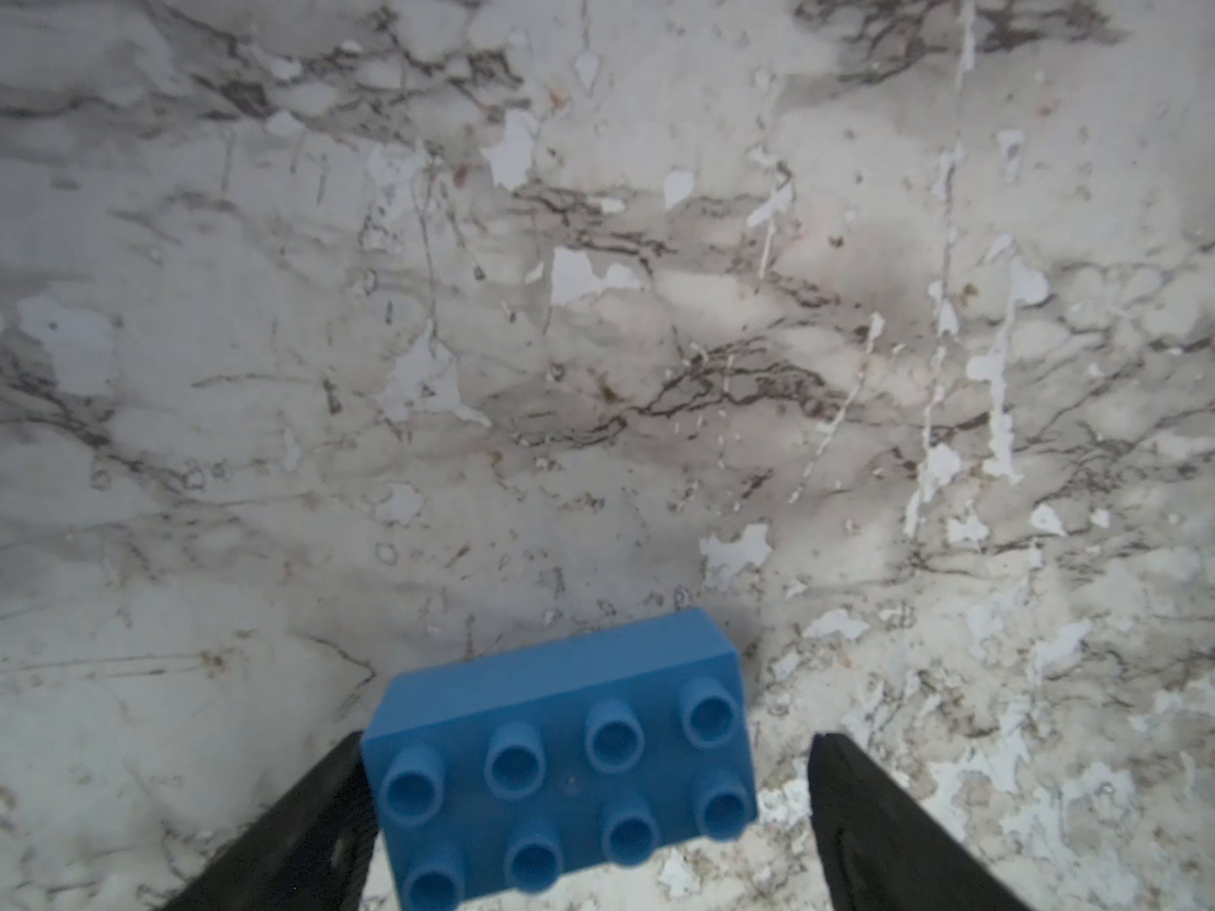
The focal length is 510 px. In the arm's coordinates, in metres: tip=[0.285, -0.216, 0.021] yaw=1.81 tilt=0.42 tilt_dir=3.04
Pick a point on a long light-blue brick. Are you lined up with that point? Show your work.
Long light-blue brick: pixel (566, 756)
Going straight down, the gripper lands at: (590, 754)
Offset right in the picture ≈ -0.006 m
Offset up in the picture ≈ 0.009 m
Picture right, in the arm's axes = (cos(yaw), sin(yaw)) = (cos(1.81), sin(1.81)) = (-0.237, 0.972)
Picture up, in the arm's axes = (-sin(yaw), cos(yaw)) = (-0.972, -0.237)
Move = offset right * picture right + offset up * picture up = -0.006 * (-0.237, 0.972) + 0.009 * (-0.972, -0.237) = (-0.007, -0.008) m
New position = tip + move = (0.285, -0.216) + (-0.007, -0.008) = (0.278, -0.224) m
Distance to move = sqrt((-0.007)^2 + (-0.008)^2) = 0.011 m
Lined up (within 0.02 m)? 0.011 < 0.02, so yes
